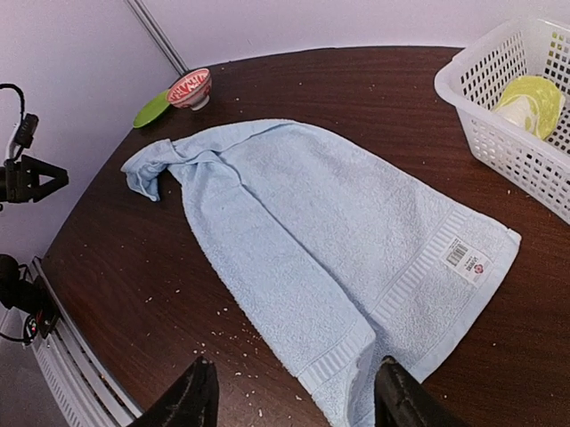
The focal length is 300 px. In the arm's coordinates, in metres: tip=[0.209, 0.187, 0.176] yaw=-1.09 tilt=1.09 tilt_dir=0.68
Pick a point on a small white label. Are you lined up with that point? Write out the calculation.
Small white label: pixel (460, 257)
Where the gripper would land if it went straight down: (367, 388)
Gap right in the image: about 0.104 m
Gap up in the image: about 0.104 m
Image right, in the arm's axes = (cos(yaw), sin(yaw)) = (cos(-1.09), sin(-1.09)) = (0.462, -0.887)
Image up, in the arm's axes = (-sin(yaw), cos(yaw)) = (0.887, 0.462)
Move = gap right * image right + gap up * image up = 0.104 * (0.462, -0.887) + 0.104 * (0.887, 0.462) = (0.140, -0.044) m
Target = tip + move = (0.209, 0.187) + (0.140, -0.044) = (0.349, 0.143) m
Distance to move = sqrt(0.140^2 + (-0.044)^2) = 0.147 m
Lined up (within 0.02 m)? 0.147 >= 0.02, so no
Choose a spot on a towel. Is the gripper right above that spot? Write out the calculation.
Towel: pixel (353, 264)
Where the gripper would land if it went straight down: (367, 388)
Gap right in the image: about -0.001 m
Gap up in the image: about 0.121 m
Image right, in the arm's axes = (cos(yaw), sin(yaw)) = (cos(-1.09), sin(-1.09)) = (0.462, -0.887)
Image up, in the arm's axes = (-sin(yaw), cos(yaw)) = (0.887, 0.462)
Move = gap right * image right + gap up * image up = -0.001 * (0.462, -0.887) + 0.121 * (0.887, 0.462) = (0.107, 0.057) m
Target = tip + move = (0.209, 0.187) + (0.107, 0.057) = (0.316, 0.244) m
Distance to move = sqrt(0.107^2 + 0.057^2) = 0.121 m
Lined up (within 0.02 m)? 0.121 >= 0.02, so no
